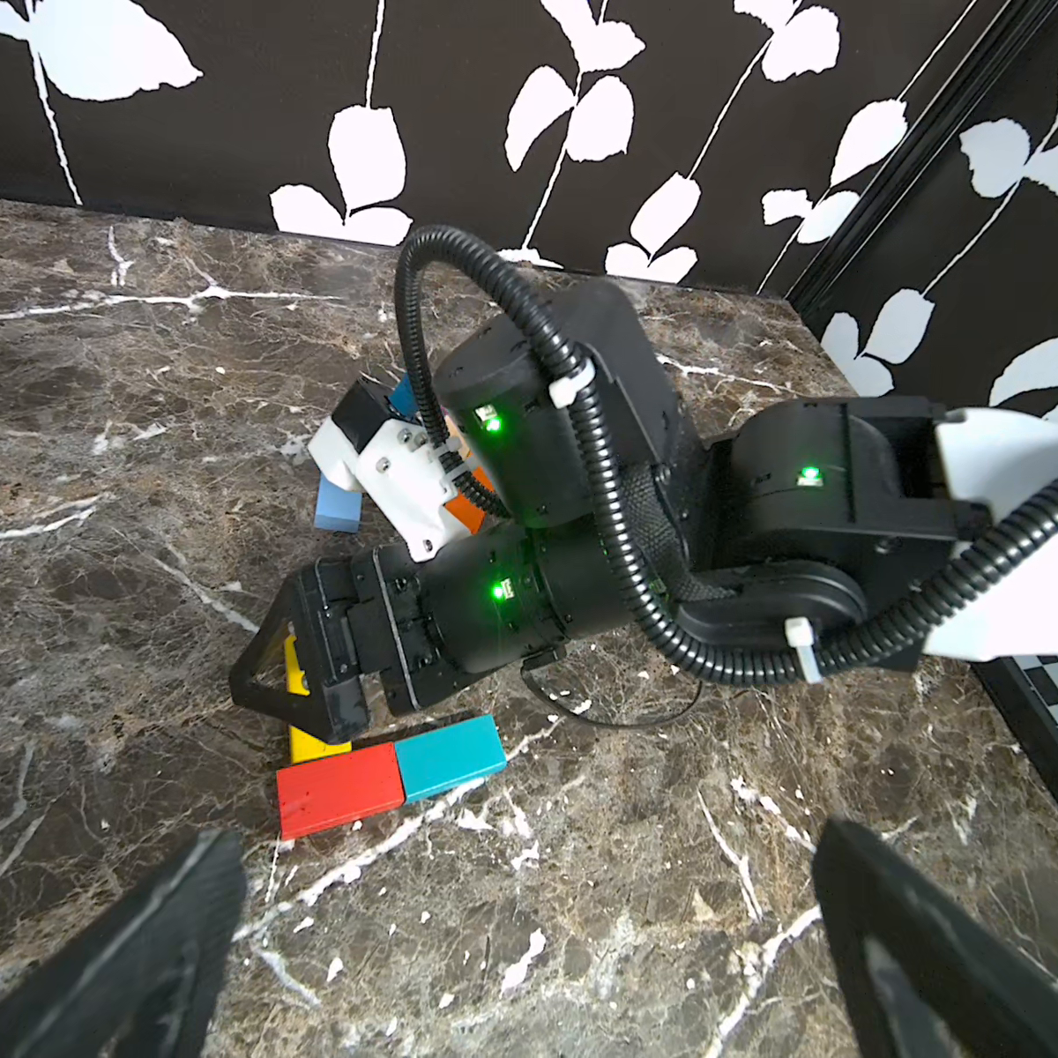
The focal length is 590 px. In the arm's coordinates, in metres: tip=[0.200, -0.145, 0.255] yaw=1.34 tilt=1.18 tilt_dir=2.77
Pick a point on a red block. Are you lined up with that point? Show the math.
Red block: at (331, 791)
Spot straight below the gripper: (341, 967)
Gap right in the picture ≈ -0.020 m
Gap up in the picture ≈ 0.066 m
Picture right, in the arm's axes = (cos(yaw), sin(yaw)) = (cos(1.34), sin(1.34)) = (0.229, 0.973)
Picture up, in the arm's axes = (-sin(yaw), cos(yaw)) = (-0.973, 0.229)
Move = gap right · picture right + gap up · picture up = -0.020 · (0.229, 0.973) + 0.066 · (-0.973, 0.229) = (-0.069, -0.004) m
New position = tip + move = (0.200, -0.145) + (-0.069, -0.004) = (0.131, -0.149) m
Length of the move = √((-0.069)² + (-0.004)²) = 0.069 m
Lined up (within 0.02 m)? 0.069 ≥ 0.02, so no
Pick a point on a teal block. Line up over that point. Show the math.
Teal block: at (455, 755)
Spot straight below the gripper: (341, 967)
Gap right in the picture ≈ 0.043 m
Gap up in the picture ≈ 0.090 m
Picture right, in the arm's axes = (cos(yaw), sin(yaw)) = (cos(1.34), sin(1.34)) = (0.229, 0.973)
Picture up, in the arm's axes = (-sin(yaw), cos(yaw)) = (-0.973, 0.229)
Move = gap right · picture right + gap up · picture up = 0.043 · (0.229, 0.973) + 0.090 · (-0.973, 0.229) = (-0.078, 0.062) m
New position = tip + move = (0.200, -0.145) + (-0.078, 0.062) = (0.122, -0.083) m
Length of the move = √((-0.078)² + 0.062²) = 0.100 m
Already lined up (within 0.02 m)? 0.100 ≥ 0.02, so no
